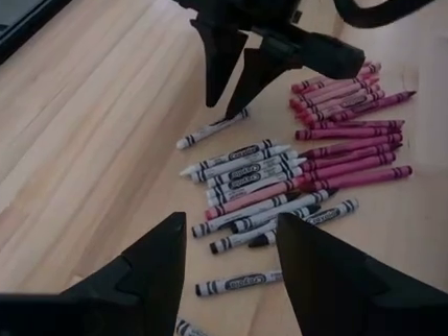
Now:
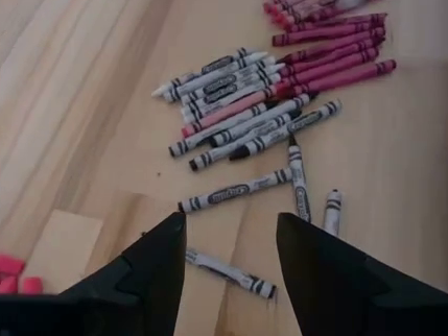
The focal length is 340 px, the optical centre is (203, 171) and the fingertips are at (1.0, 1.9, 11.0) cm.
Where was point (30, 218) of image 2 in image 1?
[53, 279]
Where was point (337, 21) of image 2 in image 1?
[357, 123]
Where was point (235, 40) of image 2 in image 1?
[262, 130]
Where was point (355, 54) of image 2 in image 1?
[373, 157]
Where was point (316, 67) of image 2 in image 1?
[336, 165]
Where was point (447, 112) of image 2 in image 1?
out of view
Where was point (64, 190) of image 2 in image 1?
[85, 258]
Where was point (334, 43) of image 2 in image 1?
[354, 144]
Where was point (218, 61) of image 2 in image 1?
[245, 149]
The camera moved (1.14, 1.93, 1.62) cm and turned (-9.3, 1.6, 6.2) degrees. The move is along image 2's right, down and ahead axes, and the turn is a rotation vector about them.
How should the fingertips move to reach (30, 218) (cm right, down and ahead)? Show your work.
Match in image 1: (53, 279)
Lens distortion: small
Without the rotation = (53, 279) rotated by (9.3, -1.6, -6.2) degrees = (57, 237)
Shift in x = 57 - 30 = 27 px
Pixels from centre = 57 - 203 = -146 px
Depth = (focal length × move right - pixels from centre × move ahead) / shift = (340 × 1.14 - (-146) × 1.62) / 27 = (387.6 - (-236.52)) / 27 = 624.12 / 27 = 23.1 cm
Right of the camera ≈ -11.9 cm
Down from the camera ≈ 3.3 cm
From the fingertips = (right, down, depth) - fingertips = (-11.9, 3.3, 23.1) - (1.0, 1.9, 11.0) = (-12.9, 1.4, 12.1) cm
Between the fingers? no
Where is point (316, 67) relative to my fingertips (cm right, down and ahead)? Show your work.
Match in image 1: (336, 165)
Lens distortion: small
Without the rotation = (336, 165) rotated by (9.3, -1.6, -6.2) degrees = (323, 96)
Shift in y = 96 - 67 = 29 px
Pixels from centre = 96 - 171 = -75 px
Depth = (focal length × move down - pixels from centre × move ahead) / shift = (340 × 1.93 - (-75) × 1.62) / 29 = (656.2 - (-121.5)) / 29 = 777.7 / 29 = 26.8 cm
Right of the camera = (x - centre x) × depth / focal length = (316 - 203) × 26.8 / 340 = 8.9 cm
Down from the camera = (y - centre y) × depth / focal length = (67 - 171) × 26.8 / 340 = -8.2 cm
From the fingertips = (right, down, depth) - fingertips = (8.9, -8.2, 26.8) - (1.0, 1.9, 11.0) = (7.9, -10.1, 15.8) cm
Between the fingers? no
